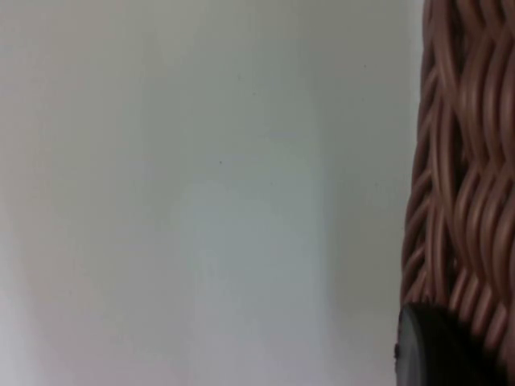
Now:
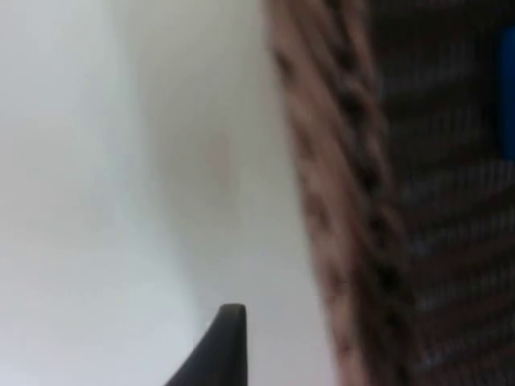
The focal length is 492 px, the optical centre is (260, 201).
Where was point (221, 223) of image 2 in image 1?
out of view
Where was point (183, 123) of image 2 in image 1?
out of view
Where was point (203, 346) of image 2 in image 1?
on the gripper
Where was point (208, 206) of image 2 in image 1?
out of view
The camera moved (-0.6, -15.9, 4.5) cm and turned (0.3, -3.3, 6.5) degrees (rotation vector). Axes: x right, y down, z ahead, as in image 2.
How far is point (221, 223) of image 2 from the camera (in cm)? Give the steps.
Same point in image 1: out of view, so can't triangulate
Depth ≈ 18.0 cm
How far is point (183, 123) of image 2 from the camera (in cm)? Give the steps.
Same point in image 1: out of view, so can't triangulate
Depth ≈ 17.1 cm
